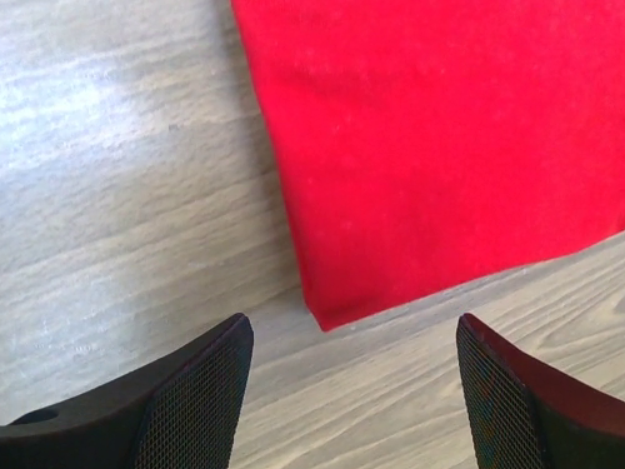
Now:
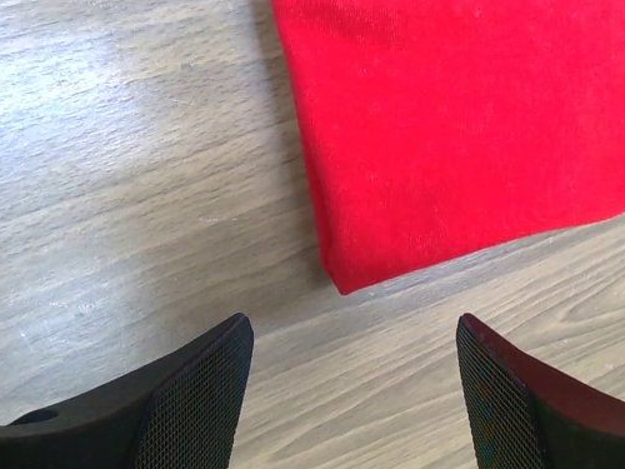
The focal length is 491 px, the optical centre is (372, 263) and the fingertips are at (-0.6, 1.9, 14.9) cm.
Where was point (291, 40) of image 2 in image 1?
[268, 105]
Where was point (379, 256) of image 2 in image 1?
[358, 293]
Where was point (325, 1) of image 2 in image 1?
[299, 69]
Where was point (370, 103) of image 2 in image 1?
[344, 157]
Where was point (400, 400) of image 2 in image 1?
[384, 427]
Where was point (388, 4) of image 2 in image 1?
[357, 68]
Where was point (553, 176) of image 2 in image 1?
[520, 216]
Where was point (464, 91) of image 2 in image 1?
[432, 143]
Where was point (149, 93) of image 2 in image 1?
[139, 152]
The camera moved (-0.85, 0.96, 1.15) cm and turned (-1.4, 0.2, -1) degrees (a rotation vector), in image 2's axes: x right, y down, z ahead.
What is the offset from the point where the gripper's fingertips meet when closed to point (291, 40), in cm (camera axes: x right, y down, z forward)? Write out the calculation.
Match in image 1: (268, 105)
Lens distortion: small
Without the rotation = (268, 105) rotated by (1.4, -0.2, 1) degrees = (268, 90)
Parallax in y = 90 − 40 = 50 px
Pixels from centre = 90 − 263 = -173 px
Depth = (focal length × move down − pixels from centre × move ahead) / parallax = (491 × 0.96 − (-173) × 1.15) / 50 = (471.36 − (-198.95)) / 50 = 670.31 / 50 = 13.4 cm
Right of the camera = (x − centre x) × depth / focal length = (291 − 372) × 13.4 / 491 = -2.2 cm
Down from the camera = (y − centre y) × depth / focal length = (40 − 263) × 13.4 / 491 = -6.1 cm
Offset = (right, down, depth) − fingertips = (-2.2, -6.1, 13.4) − (-0.6, 1.9, 14.9) = (-1.6, -8.0, -1.5) cm
Between the fingers? no
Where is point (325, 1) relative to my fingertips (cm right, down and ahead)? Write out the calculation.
Match in image 1: (299, 69)
Lens distortion: small
Without the rotation = (299, 69) rotated by (1.4, -0.2, 1) degrees = (300, 54)
Parallax in y = 54 − 1 = 53 px
Pixels from centre = 54 − 263 = -209 px
Depth = (focal length × move down − pixels from centre × move ahead) / parallax = (491 × 0.96 − (-209) × 1.15) / 53 = (471.36 − (-240.35)) / 53 = 711.71 / 53 = 13.4 cm
Right of the camera = (x − centre x) × depth / focal length = (325 − 372) × 13.4 / 491 = -1.3 cm
Down from the camera = (y − centre y) × depth / focal length = (1 − 263) × 13.4 / 491 = -7.2 cm
Offset = (right, down, depth) − fingertips = (-1.3, -7.2, 13.4) − (-0.6, 1.9, 14.9) = (-0.7, -9.1, -1.5) cm
Between the fingers? no
